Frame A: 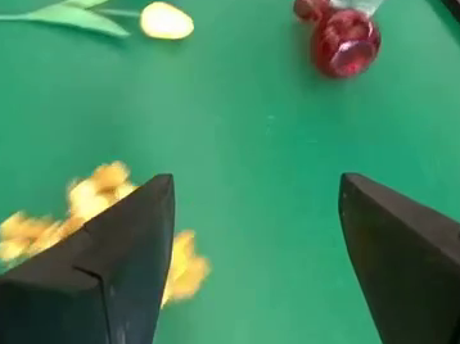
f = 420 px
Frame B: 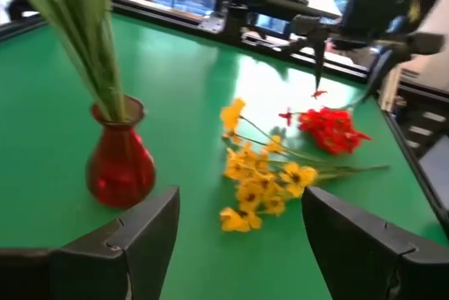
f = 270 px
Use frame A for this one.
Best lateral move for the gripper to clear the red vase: left.
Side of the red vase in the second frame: left.
